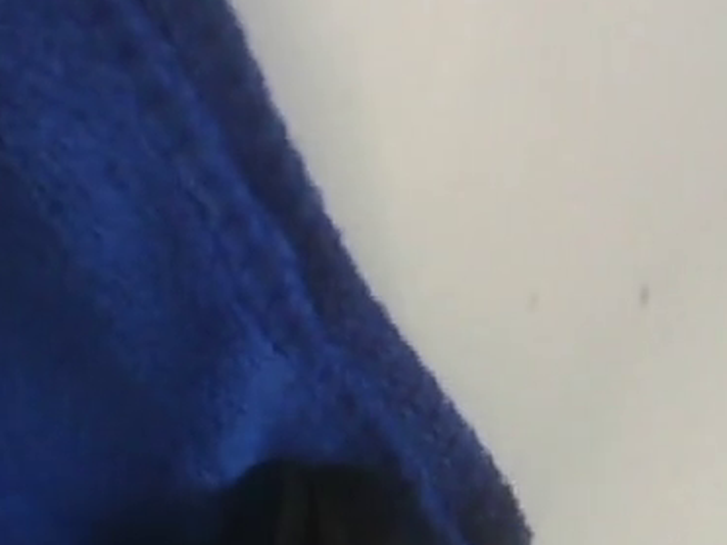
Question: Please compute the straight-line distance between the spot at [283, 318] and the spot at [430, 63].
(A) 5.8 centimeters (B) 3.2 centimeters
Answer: B

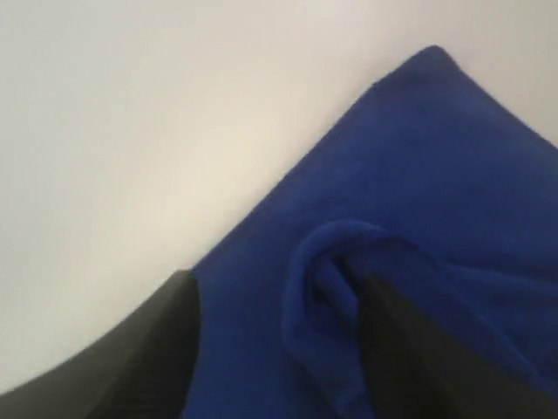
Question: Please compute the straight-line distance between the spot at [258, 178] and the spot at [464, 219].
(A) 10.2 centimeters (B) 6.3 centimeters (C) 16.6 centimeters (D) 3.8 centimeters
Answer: A

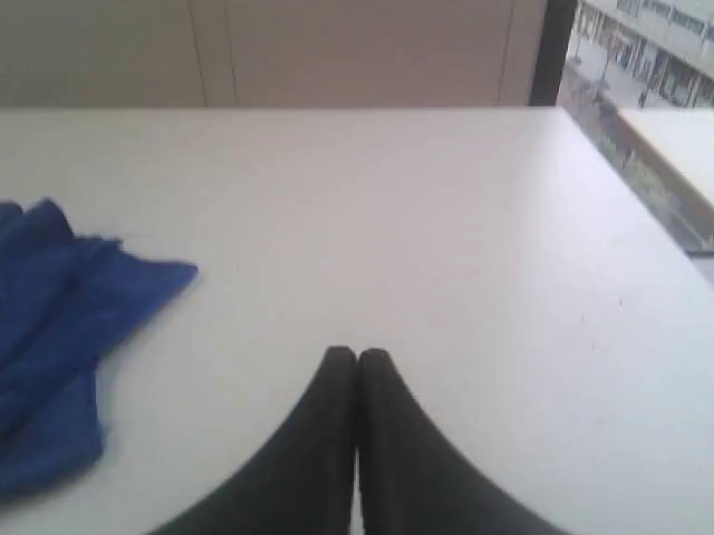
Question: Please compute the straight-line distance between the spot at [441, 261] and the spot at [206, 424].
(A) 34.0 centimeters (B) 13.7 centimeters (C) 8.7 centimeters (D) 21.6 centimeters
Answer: D

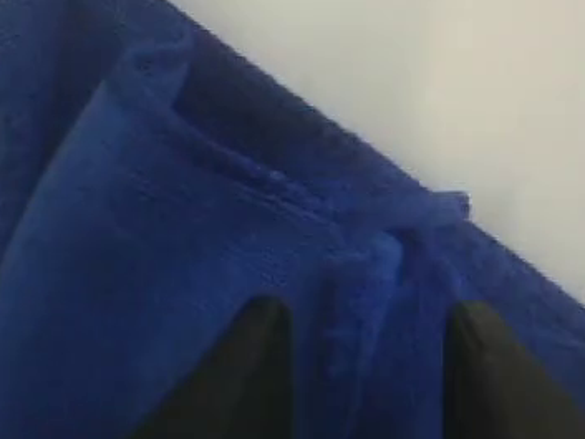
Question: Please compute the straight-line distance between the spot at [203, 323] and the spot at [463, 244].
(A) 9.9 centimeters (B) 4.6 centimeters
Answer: B

